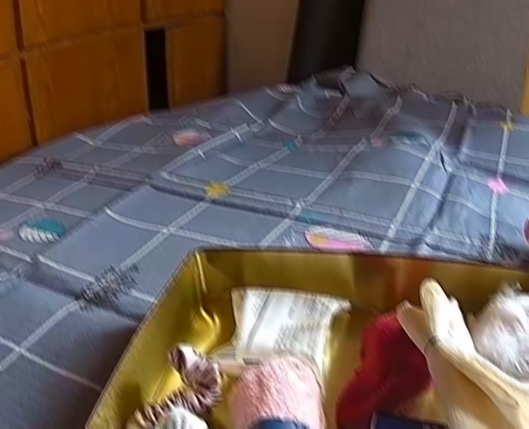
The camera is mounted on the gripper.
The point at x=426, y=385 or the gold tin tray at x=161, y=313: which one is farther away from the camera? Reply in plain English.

Looks like the gold tin tray at x=161, y=313.

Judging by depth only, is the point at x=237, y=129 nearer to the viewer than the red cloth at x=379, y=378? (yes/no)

no

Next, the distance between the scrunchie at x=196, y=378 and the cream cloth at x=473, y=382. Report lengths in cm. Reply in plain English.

That's roughly 14.9 cm.

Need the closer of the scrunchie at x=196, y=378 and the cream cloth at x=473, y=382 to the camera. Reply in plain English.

the cream cloth

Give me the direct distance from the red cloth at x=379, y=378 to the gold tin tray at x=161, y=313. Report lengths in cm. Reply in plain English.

It's about 14.5 cm.

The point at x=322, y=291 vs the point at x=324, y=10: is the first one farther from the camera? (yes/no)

no

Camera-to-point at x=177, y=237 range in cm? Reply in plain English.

49.8 cm.

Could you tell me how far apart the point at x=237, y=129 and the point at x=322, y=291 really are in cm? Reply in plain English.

Around 47.3 cm, point to point.

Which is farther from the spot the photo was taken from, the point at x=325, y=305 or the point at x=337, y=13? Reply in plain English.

The farther one is the point at x=337, y=13.

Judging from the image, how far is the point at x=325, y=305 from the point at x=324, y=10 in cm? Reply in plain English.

Just about 99.3 cm.

